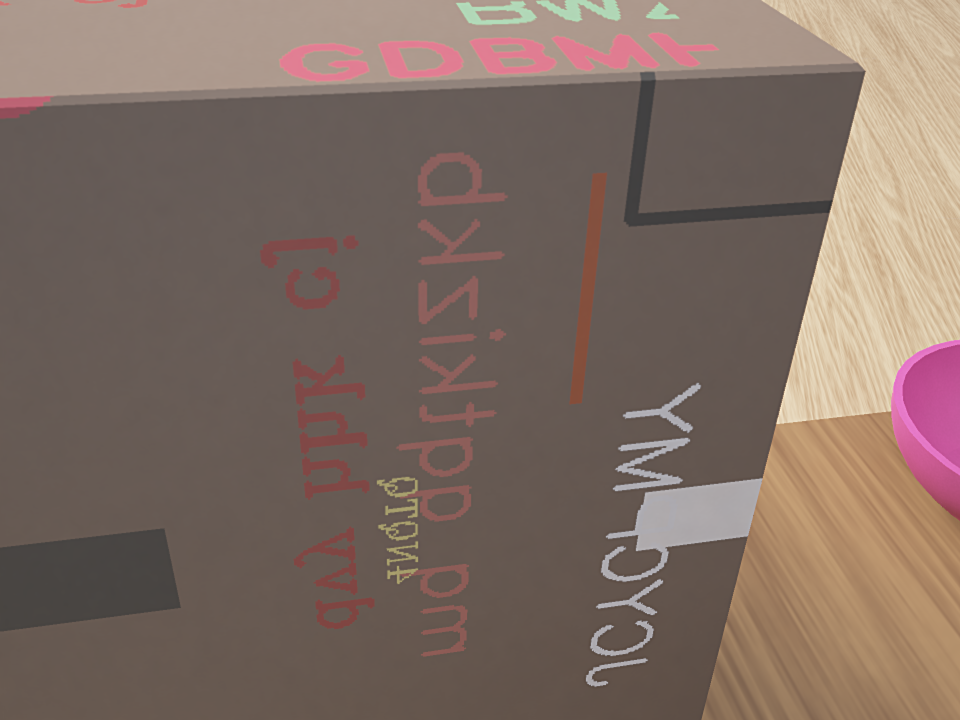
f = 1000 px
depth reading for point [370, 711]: 0.18 m
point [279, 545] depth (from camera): 0.15 m
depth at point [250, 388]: 0.13 m
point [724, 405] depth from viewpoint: 0.15 m
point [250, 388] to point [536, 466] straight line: 0.05 m
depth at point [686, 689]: 0.19 m
